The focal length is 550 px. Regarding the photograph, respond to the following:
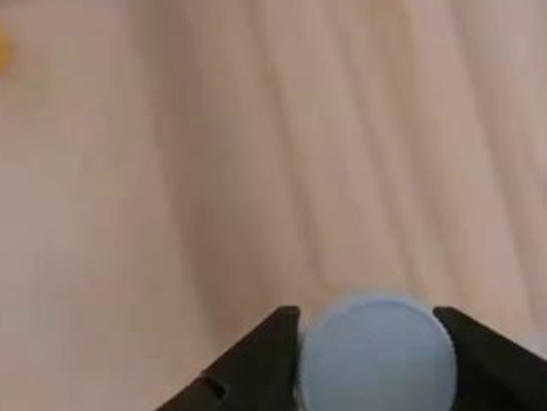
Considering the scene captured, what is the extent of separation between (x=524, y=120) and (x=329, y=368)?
0.210 metres

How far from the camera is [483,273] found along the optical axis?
0.237m

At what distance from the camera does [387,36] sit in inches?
9.47

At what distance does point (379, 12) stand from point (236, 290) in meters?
0.137

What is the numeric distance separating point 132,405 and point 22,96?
12.4cm

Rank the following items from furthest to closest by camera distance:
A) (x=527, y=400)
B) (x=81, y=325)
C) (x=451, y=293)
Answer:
(x=451, y=293), (x=81, y=325), (x=527, y=400)

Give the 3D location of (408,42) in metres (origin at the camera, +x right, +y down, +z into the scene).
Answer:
(0.061, -0.073, 0.242)

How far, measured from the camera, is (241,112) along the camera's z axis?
0.226 m

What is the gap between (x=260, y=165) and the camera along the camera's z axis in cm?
22.5

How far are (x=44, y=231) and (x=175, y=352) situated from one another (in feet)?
0.220

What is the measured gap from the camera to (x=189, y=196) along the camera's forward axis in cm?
21.9

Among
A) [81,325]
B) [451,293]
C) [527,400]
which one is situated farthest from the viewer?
[451,293]

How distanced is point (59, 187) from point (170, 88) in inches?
2.26

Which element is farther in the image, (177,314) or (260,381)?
(177,314)

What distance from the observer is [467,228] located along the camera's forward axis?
0.238 metres

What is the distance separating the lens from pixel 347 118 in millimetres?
234

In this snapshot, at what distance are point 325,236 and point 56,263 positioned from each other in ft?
0.345

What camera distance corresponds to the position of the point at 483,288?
0.776ft

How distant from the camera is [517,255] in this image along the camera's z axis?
0.790 feet

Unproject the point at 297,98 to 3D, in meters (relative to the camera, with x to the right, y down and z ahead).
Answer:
(0.010, -0.045, 0.231)

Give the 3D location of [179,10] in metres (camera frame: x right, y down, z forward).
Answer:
(-0.037, -0.078, 0.226)

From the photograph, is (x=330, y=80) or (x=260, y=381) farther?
(x=330, y=80)
